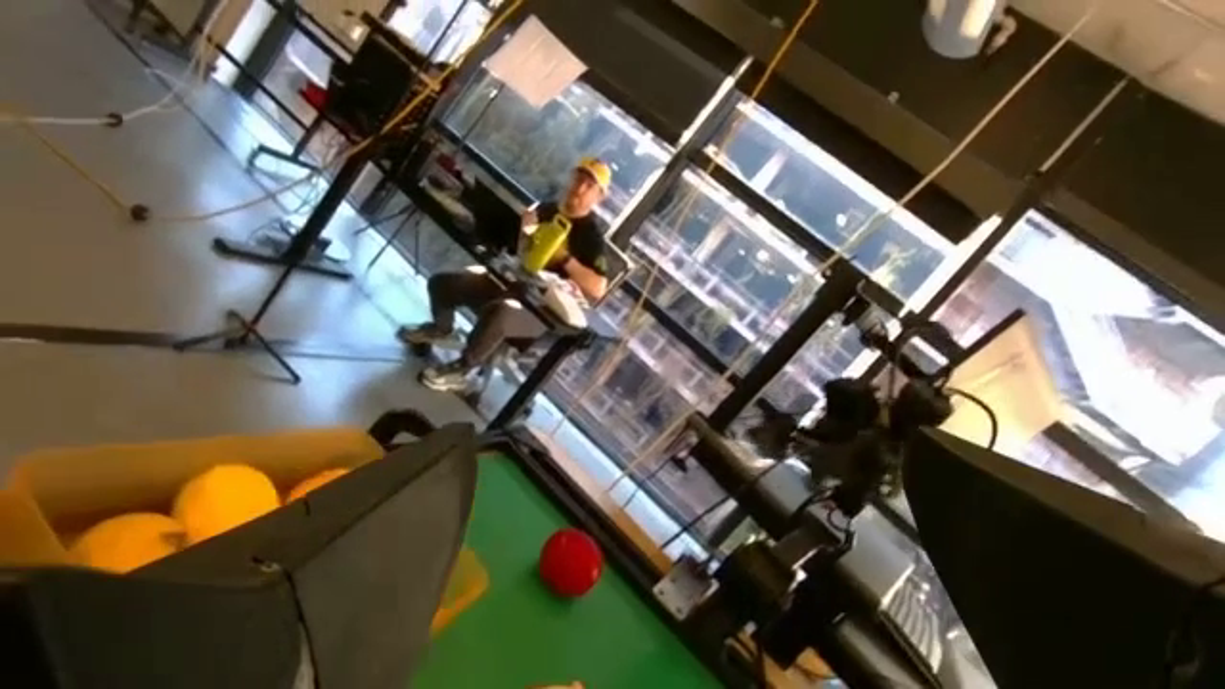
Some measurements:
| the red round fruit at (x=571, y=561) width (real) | 6.5 cm |
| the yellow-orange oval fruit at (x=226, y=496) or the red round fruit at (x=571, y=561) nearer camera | the yellow-orange oval fruit |
